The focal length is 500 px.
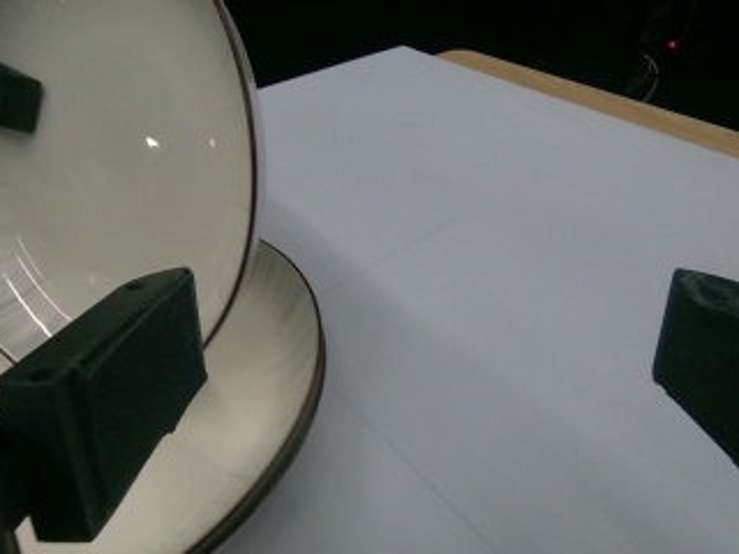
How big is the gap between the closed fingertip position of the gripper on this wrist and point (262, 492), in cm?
8.0

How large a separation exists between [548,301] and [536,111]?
0.240 metres

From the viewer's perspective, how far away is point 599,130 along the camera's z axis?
401mm

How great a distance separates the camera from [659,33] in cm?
159.3

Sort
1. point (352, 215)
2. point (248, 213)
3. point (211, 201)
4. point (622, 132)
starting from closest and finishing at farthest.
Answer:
point (248, 213)
point (211, 201)
point (352, 215)
point (622, 132)

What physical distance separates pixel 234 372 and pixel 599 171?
0.284 meters

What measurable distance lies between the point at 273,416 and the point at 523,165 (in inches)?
10.38

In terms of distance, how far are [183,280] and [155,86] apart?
0.134 m

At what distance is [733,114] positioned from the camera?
4.681 ft

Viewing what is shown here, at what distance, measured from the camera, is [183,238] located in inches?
7.51

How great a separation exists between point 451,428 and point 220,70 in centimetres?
15.9

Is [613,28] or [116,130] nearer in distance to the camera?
[116,130]

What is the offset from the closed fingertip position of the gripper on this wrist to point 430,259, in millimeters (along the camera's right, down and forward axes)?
(22, -16, 174)

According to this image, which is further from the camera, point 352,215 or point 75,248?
point 352,215

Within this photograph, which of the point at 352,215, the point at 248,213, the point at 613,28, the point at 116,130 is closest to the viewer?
the point at 248,213

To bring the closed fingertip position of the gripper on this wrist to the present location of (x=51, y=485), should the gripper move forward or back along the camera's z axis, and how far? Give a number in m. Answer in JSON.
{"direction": "back", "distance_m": 0.051}

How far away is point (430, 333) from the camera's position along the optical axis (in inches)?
9.60

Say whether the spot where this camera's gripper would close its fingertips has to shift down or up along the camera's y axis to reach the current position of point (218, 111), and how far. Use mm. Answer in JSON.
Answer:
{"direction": "up", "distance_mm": 63}

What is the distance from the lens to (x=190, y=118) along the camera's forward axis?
0.183m

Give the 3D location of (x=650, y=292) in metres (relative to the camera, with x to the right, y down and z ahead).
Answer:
(0.149, 0.008, 0.259)

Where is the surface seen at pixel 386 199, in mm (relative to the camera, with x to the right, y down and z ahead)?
(12, -51, 334)

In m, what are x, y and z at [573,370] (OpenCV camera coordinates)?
(0.092, 0.042, 0.223)

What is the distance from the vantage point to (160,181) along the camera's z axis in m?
0.198

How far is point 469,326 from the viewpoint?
246 mm

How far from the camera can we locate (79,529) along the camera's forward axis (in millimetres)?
63

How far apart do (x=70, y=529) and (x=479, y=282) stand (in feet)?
0.756

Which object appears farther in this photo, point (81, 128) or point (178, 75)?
point (81, 128)
